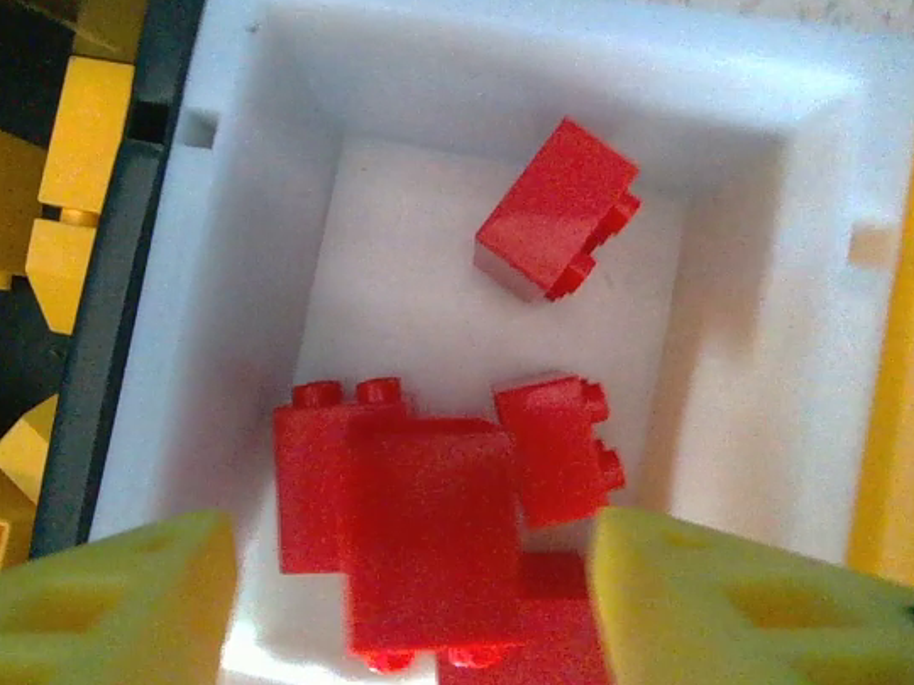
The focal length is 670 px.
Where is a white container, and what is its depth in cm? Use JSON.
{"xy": [369, 102], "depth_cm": 15.6}
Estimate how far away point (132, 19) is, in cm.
13.6
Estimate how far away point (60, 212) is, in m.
0.183
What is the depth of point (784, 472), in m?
0.105
